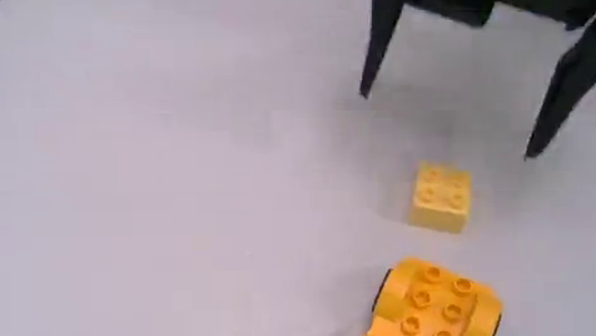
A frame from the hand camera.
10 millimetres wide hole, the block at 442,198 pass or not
nope
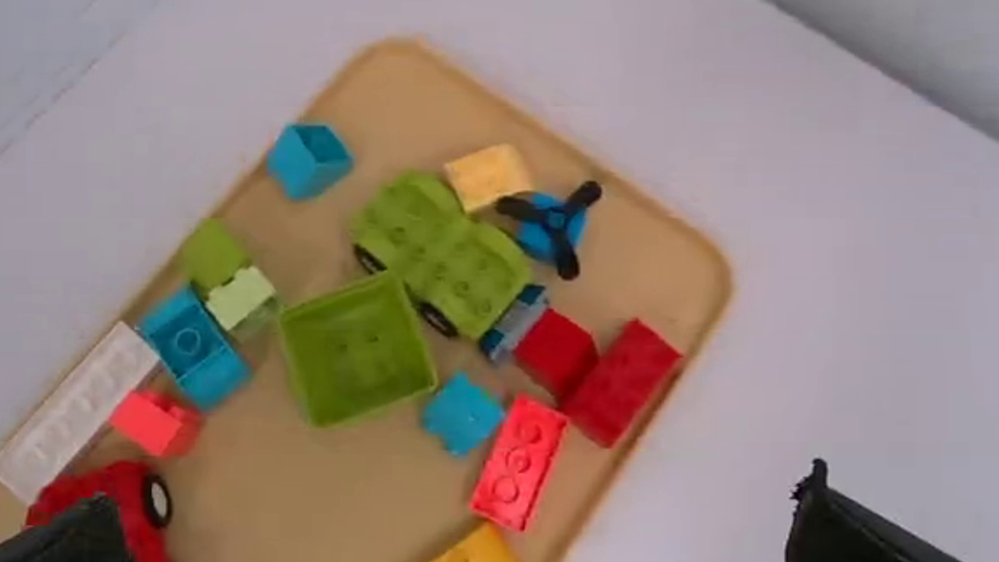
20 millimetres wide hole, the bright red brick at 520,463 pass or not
nope
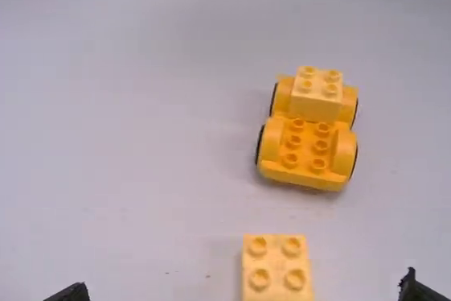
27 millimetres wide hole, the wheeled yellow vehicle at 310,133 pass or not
nope
